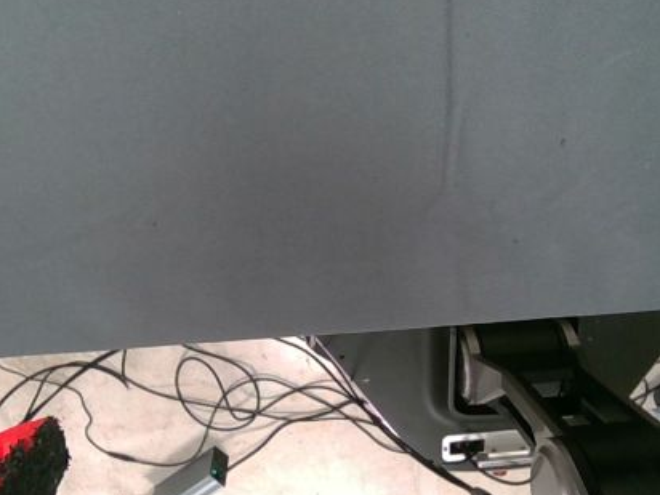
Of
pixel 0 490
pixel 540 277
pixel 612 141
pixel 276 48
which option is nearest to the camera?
pixel 0 490

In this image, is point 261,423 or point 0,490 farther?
point 261,423

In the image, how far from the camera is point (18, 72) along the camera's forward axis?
0.238m

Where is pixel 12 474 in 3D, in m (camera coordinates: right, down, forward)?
(-0.041, 0.029, 0.076)

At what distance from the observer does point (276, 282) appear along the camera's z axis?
0.914 ft

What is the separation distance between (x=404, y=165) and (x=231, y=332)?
0.109 meters

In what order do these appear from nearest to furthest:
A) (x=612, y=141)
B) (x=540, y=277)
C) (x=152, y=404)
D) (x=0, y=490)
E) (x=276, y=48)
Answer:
(x=0, y=490) < (x=276, y=48) < (x=612, y=141) < (x=540, y=277) < (x=152, y=404)

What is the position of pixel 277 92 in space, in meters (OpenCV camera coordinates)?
(-0.020, -0.060, 0.246)

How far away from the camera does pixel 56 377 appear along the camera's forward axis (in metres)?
1.052

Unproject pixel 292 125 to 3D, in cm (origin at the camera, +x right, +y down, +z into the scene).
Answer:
(-1.5, -4.8, 25.2)

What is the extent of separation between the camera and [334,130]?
0.253m

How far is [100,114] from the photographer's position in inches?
9.66

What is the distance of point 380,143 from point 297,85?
4.0 centimetres

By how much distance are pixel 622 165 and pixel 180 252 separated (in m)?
0.191

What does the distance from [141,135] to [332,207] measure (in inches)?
3.23

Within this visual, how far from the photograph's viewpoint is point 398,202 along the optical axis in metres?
0.267

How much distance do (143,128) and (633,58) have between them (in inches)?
7.58

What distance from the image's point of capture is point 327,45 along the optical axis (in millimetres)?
240

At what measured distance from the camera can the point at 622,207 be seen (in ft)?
0.896

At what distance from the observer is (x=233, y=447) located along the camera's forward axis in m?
1.090

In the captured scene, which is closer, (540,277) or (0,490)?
(0,490)

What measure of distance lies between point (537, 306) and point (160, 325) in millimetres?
175
